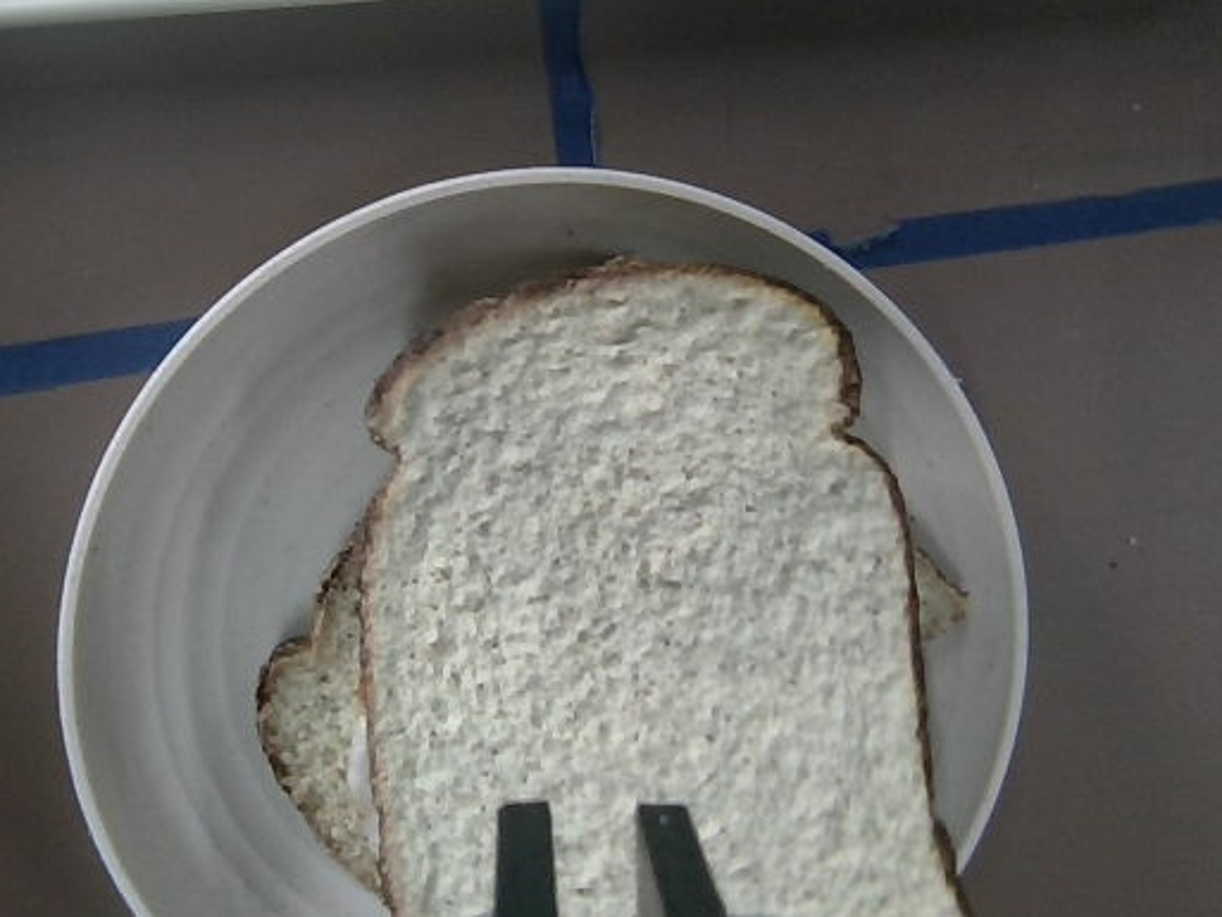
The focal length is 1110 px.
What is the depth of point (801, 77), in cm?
24.2
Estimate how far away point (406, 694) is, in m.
0.21
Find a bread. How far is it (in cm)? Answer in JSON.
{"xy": [637, 591], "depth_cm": 20.8}
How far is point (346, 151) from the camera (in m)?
0.23
